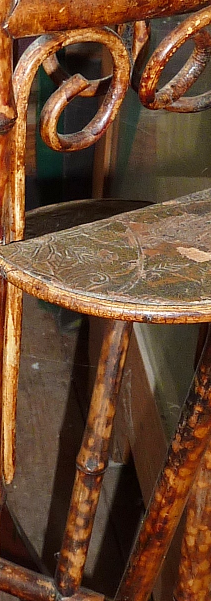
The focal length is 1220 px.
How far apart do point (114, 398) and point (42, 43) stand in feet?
1.33

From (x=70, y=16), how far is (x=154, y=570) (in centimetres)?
41

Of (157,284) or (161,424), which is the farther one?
(161,424)

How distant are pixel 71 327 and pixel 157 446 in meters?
0.62

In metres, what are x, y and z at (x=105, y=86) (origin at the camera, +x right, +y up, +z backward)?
(0.00, 0.13, -0.76)

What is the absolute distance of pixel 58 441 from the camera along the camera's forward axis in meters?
1.80

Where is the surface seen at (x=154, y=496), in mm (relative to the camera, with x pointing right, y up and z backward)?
(33, -131, -814)

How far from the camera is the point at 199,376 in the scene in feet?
2.51

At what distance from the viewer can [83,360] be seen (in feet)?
6.50

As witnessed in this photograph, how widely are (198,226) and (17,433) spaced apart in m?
1.19

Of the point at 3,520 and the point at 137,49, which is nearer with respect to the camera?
the point at 137,49

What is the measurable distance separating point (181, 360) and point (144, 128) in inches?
13.8

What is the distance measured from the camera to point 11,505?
1.65m

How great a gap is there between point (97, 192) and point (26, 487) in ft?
1.46

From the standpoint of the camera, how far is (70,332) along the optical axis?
2045mm

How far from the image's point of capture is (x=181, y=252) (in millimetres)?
655

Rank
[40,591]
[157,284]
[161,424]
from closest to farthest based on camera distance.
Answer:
[157,284] < [40,591] < [161,424]

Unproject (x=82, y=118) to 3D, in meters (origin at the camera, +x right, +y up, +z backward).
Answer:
(-0.04, 0.30, -2.11)

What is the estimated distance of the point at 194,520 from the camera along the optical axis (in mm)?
923

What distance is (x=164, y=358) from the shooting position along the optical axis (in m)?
1.45

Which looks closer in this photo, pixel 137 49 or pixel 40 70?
pixel 137 49

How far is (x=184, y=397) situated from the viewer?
1.33m

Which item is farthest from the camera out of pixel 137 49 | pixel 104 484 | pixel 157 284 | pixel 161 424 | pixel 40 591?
pixel 104 484
